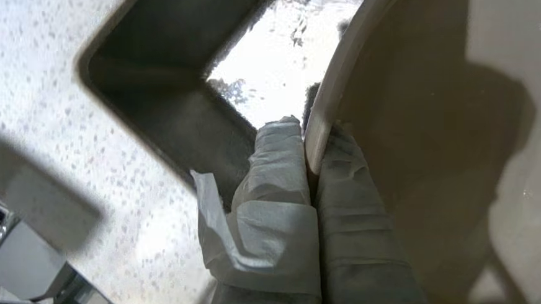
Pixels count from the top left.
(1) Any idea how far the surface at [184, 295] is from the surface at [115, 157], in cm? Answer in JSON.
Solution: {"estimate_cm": 10.0}
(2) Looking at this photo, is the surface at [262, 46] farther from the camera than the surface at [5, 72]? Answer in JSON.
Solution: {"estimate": true}
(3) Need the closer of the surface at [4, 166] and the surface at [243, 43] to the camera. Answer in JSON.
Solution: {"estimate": "surface at [4, 166]"}
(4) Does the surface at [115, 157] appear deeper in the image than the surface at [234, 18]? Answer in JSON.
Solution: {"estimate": false}
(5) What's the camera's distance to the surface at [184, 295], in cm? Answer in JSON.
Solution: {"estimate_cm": 26.0}
